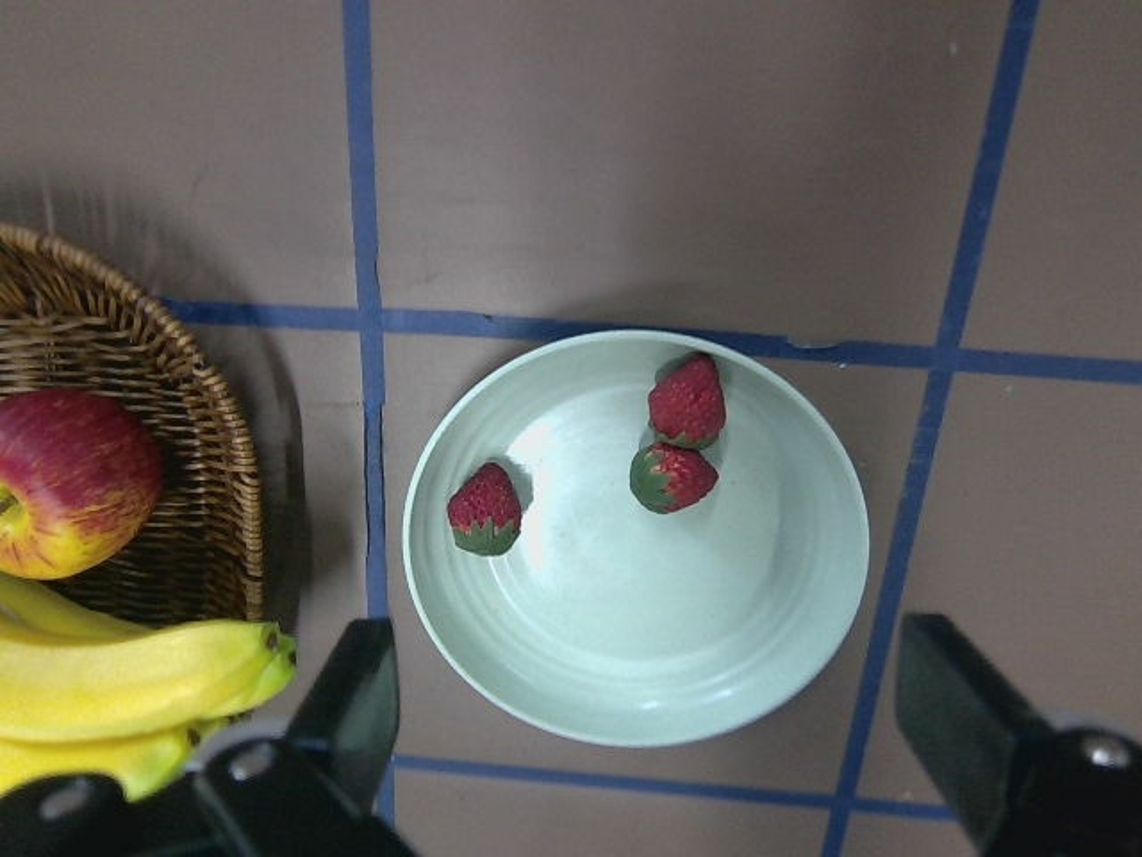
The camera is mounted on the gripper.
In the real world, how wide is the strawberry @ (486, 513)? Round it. It measures about 0.03 metres.
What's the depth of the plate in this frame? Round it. About 0.39 metres.
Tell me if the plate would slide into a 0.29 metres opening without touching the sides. yes
